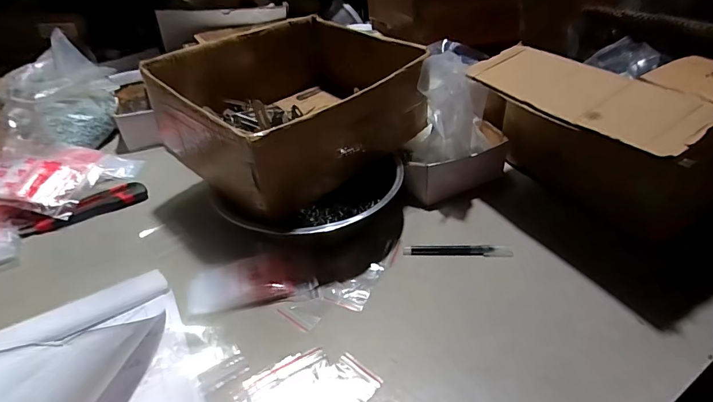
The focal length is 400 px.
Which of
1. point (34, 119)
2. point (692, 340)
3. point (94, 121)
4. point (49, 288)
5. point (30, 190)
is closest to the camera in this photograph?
point (692, 340)

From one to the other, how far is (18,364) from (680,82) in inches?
26.12

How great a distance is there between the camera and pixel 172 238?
544 mm

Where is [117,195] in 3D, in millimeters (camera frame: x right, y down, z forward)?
(-346, -8, 609)

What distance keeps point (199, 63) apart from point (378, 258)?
0.36 meters

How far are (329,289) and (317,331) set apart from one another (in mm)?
54

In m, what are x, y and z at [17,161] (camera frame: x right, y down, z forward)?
(-0.471, -0.055, 0.594)

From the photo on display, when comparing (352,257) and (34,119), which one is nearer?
(352,257)

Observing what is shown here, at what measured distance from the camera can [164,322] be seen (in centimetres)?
42.9

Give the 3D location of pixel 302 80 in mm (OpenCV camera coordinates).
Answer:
(-92, -210, 707)

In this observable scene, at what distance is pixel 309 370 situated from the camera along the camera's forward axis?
390 millimetres

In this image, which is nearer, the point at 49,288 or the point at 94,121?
the point at 49,288

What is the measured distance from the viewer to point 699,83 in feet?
1.36

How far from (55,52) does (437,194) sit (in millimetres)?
718

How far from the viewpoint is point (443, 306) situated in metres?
0.44

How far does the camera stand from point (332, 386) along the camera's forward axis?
37.5 cm

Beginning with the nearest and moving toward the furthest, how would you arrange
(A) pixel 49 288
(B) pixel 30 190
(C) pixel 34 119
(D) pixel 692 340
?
(D) pixel 692 340 < (A) pixel 49 288 < (B) pixel 30 190 < (C) pixel 34 119

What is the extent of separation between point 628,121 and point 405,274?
28.9 cm

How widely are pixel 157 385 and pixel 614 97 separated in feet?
1.78

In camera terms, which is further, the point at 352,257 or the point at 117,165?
the point at 117,165

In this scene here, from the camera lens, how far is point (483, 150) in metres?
0.58

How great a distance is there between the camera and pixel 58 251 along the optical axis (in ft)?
1.75

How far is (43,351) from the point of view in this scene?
29.7 cm
